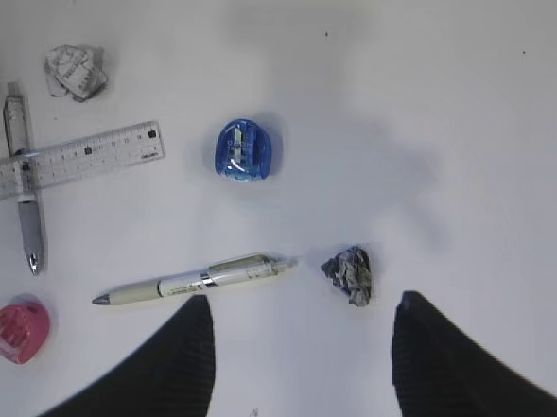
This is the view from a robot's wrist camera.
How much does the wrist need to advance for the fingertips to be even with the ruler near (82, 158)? roughly 236 millimeters
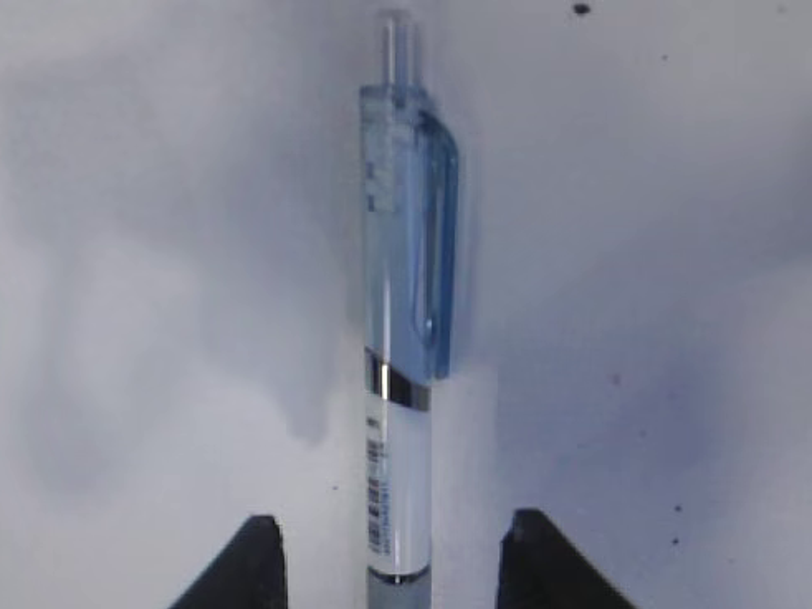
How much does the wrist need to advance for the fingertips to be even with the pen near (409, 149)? roughly 30 millimeters
